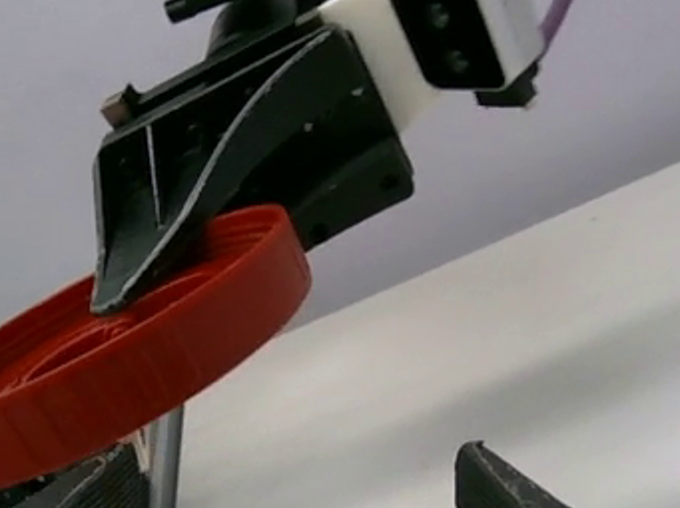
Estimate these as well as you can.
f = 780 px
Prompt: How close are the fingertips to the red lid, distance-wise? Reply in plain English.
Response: Around 5.1 centimetres, I'd say.

